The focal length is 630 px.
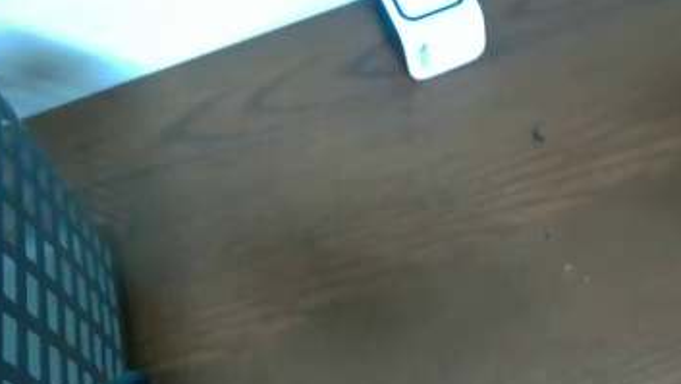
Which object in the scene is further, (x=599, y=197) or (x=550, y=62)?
(x=550, y=62)

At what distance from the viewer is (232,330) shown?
0.55 m

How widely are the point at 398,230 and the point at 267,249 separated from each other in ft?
0.40

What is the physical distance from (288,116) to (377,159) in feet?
0.37

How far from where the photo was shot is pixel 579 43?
0.65 m

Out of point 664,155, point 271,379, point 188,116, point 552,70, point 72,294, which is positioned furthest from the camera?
point 188,116

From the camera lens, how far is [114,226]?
0.63m

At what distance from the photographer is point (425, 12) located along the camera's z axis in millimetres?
618

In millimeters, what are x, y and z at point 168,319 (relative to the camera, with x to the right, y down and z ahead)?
(-147, 110, 564)

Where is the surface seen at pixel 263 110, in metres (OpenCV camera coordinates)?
(-0.079, -0.085, 0.673)

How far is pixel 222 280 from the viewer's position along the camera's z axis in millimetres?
574

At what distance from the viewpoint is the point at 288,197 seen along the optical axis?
60.8cm

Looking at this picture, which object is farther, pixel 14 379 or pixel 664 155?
pixel 664 155

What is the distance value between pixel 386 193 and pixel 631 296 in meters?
0.23

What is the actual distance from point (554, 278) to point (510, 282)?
0.04 metres

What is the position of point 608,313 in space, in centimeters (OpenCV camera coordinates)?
(21.8, 9.9, 48.9)

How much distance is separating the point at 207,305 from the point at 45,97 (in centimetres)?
33.2

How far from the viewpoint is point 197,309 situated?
1.848ft

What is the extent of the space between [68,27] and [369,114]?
0.32 meters

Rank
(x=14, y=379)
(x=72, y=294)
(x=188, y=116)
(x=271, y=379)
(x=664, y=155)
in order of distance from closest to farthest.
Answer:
(x=14, y=379)
(x=72, y=294)
(x=271, y=379)
(x=664, y=155)
(x=188, y=116)

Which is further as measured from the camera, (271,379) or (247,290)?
(247,290)

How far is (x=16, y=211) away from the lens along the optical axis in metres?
0.39

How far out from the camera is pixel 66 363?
39.2cm
